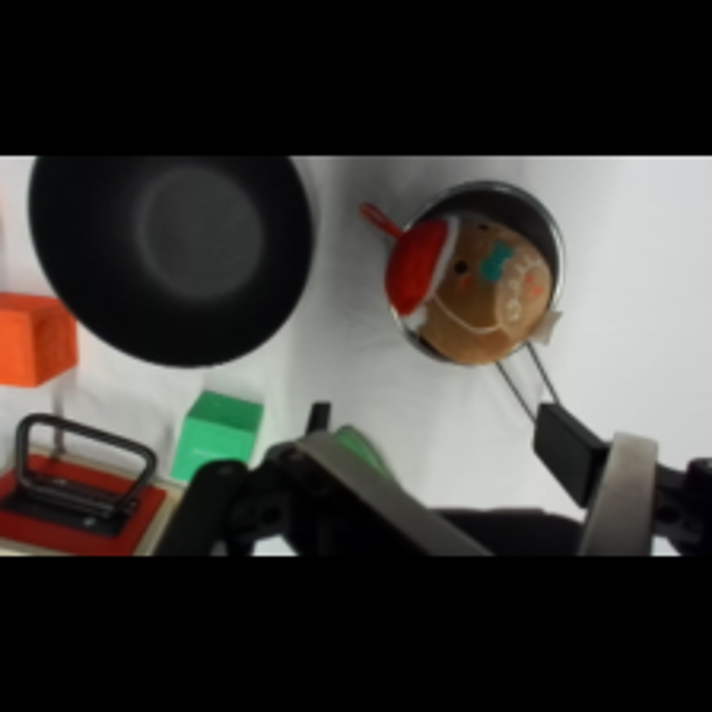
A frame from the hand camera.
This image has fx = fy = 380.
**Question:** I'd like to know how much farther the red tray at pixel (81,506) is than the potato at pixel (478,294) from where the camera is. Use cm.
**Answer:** Roughly 4.7 centimetres.

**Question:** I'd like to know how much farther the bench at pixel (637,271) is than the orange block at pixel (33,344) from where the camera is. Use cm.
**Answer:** Roughly 6.6 centimetres.

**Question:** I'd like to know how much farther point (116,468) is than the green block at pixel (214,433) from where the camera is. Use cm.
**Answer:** Roughly 4.8 centimetres.

